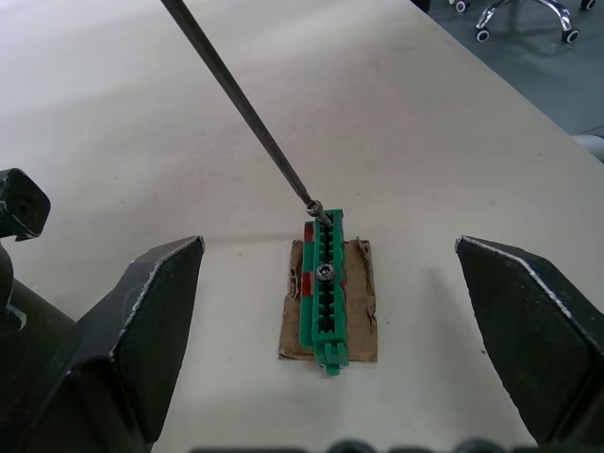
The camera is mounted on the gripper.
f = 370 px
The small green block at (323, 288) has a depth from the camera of 10.9 centimeters.
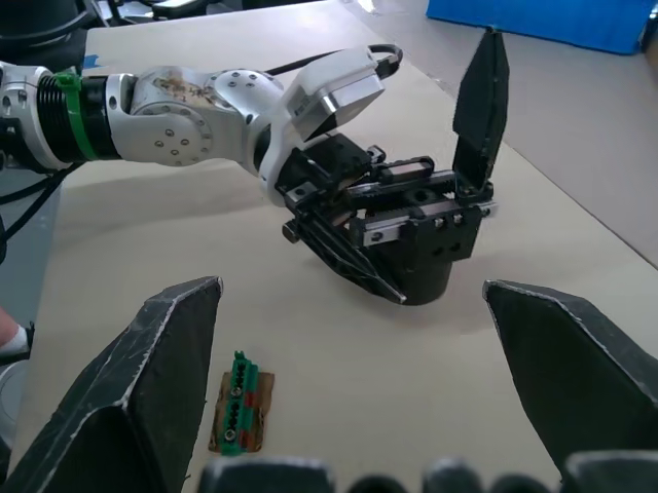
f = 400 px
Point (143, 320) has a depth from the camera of 7.1 centimeters.
